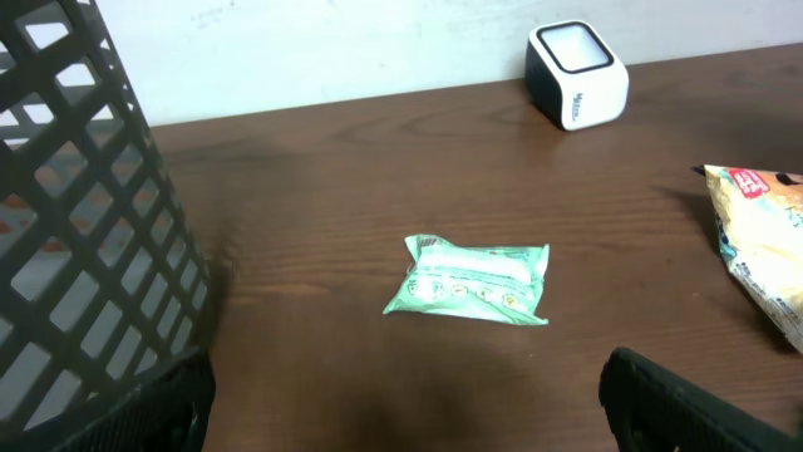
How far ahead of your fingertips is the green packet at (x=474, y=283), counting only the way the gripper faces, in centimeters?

19.7 cm.

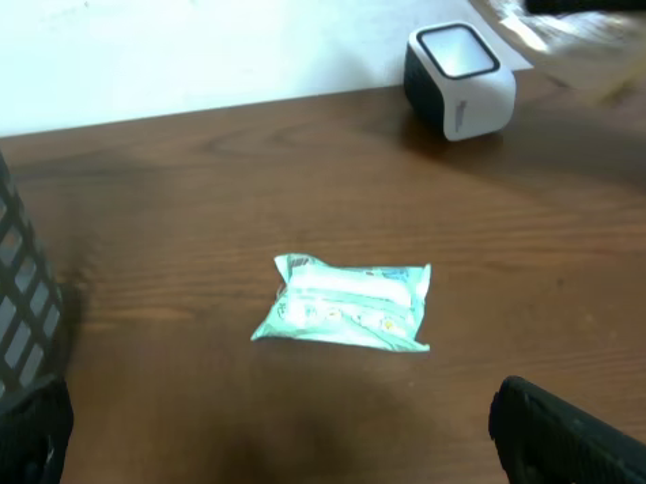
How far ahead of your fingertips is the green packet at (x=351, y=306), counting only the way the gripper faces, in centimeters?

19.7 cm.

